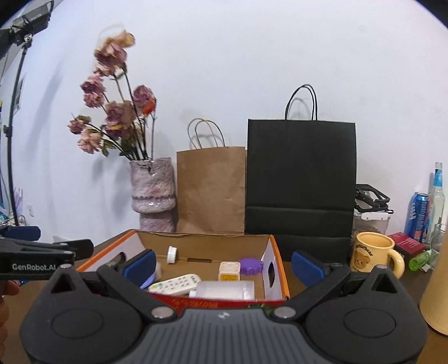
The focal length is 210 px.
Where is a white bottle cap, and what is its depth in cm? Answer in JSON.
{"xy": [171, 254], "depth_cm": 45.0}
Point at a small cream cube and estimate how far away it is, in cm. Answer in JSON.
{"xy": [230, 271], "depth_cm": 36.6}
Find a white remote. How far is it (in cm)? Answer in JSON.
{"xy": [176, 284], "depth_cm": 33.9}
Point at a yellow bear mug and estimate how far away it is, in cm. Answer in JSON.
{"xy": [374, 253], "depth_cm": 32.9}
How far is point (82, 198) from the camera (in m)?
0.800
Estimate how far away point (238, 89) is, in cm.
52.8
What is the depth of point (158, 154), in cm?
63.9
